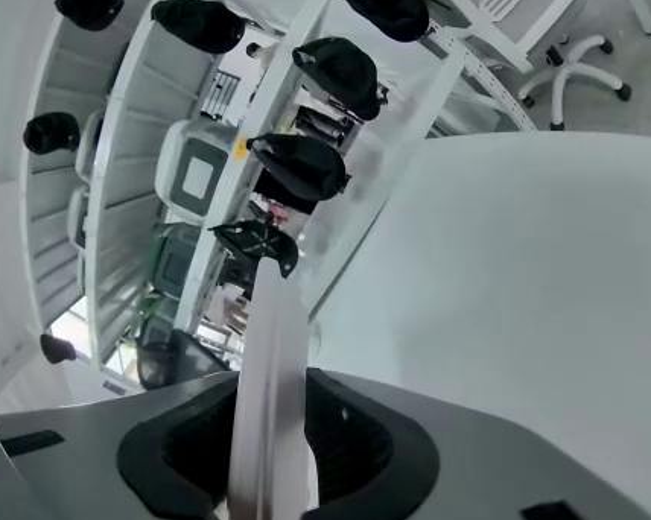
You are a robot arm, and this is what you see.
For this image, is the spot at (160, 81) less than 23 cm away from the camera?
no
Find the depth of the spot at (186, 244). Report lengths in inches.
30.7 in
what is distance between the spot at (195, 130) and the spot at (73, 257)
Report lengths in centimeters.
119.7 cm
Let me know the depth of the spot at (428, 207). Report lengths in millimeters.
381 mm
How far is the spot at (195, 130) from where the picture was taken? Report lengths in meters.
0.568 m
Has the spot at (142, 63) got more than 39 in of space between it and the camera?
no
